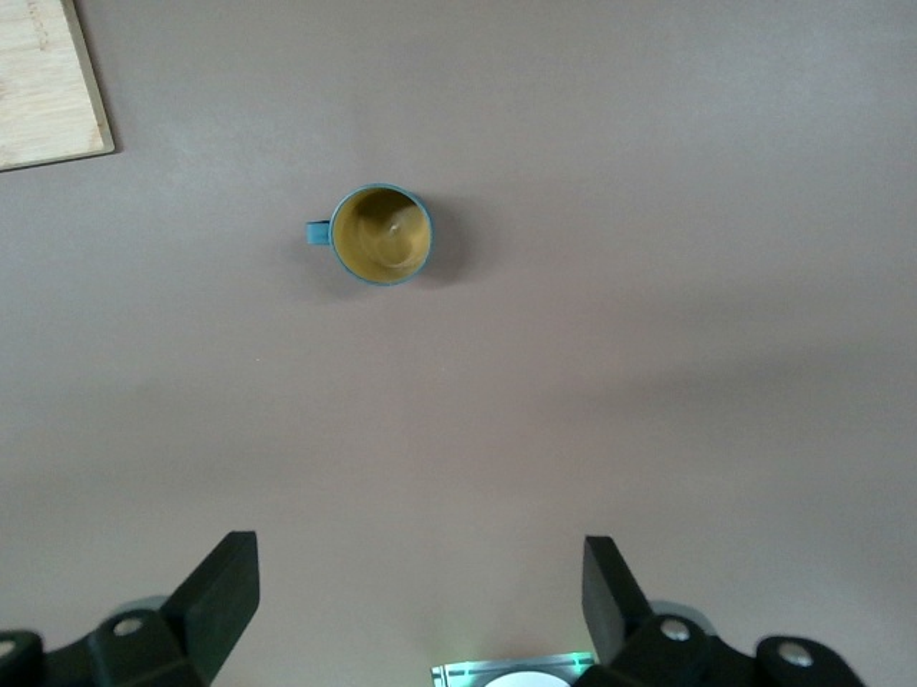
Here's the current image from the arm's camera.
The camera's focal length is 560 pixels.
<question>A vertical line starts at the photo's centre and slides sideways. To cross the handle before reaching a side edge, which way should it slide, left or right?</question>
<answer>left</answer>
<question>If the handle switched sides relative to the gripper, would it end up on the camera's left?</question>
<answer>no</answer>
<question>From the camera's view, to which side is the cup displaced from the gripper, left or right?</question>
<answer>left</answer>
